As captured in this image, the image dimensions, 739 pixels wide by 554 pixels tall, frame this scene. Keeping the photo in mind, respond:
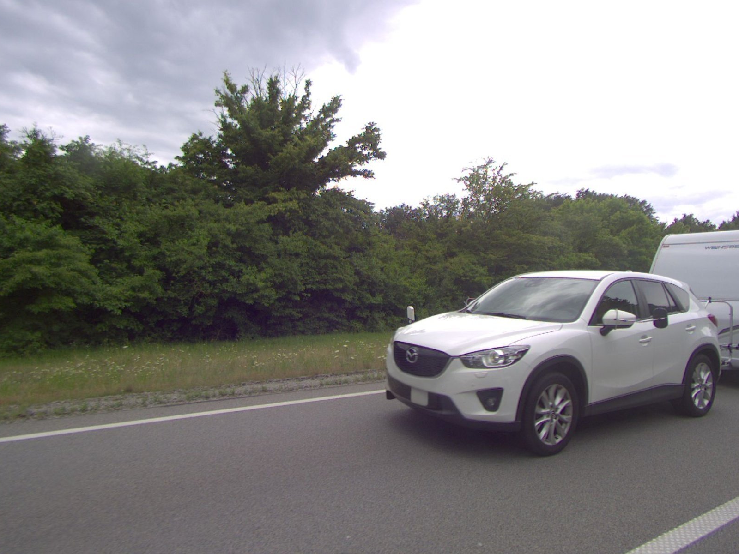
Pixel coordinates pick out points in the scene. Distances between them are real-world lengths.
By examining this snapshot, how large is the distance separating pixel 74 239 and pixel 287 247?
6507 mm

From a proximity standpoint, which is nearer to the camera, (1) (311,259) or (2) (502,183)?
(1) (311,259)

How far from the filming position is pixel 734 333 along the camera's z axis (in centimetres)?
608

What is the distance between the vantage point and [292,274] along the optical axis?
15596mm

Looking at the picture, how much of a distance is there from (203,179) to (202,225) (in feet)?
16.7

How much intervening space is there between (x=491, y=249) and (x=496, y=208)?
2818mm

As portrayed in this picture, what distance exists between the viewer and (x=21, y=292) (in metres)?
12.6

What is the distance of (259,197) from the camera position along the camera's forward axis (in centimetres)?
1965

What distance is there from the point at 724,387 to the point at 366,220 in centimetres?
1608

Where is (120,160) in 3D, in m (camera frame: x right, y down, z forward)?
(-8.99, -4.06, 16.12)

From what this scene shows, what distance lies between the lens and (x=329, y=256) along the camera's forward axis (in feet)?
57.6

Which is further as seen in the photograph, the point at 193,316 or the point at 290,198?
the point at 290,198

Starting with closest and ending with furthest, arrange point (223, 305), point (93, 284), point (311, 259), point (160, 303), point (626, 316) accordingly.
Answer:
point (626, 316)
point (93, 284)
point (160, 303)
point (223, 305)
point (311, 259)

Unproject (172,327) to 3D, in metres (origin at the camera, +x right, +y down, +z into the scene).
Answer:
(-6.80, 1.68, 15.39)

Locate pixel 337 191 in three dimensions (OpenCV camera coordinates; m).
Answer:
(-1.68, -4.22, 23.42)

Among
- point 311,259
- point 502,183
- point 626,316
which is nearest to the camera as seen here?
point 626,316

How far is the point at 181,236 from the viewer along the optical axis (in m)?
13.3

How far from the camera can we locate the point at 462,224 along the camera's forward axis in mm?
25017

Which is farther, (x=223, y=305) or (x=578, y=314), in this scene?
(x=223, y=305)

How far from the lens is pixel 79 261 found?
11.6 meters

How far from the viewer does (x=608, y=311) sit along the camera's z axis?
5270 mm

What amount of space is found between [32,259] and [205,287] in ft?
15.0

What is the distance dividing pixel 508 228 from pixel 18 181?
23726mm
